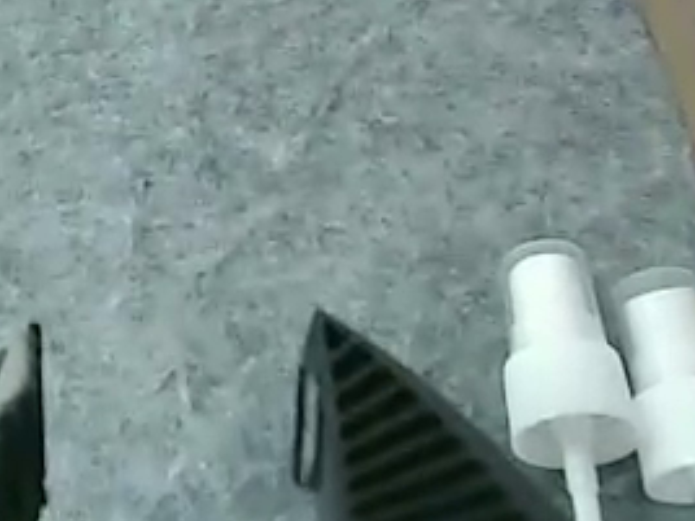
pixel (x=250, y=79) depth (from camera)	25.0cm
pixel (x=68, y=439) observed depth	21.5cm
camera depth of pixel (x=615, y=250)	23.4cm
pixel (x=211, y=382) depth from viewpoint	22.0cm
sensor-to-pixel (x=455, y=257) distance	23.3cm
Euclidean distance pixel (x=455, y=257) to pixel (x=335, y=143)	3.4cm
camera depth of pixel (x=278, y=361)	22.2cm
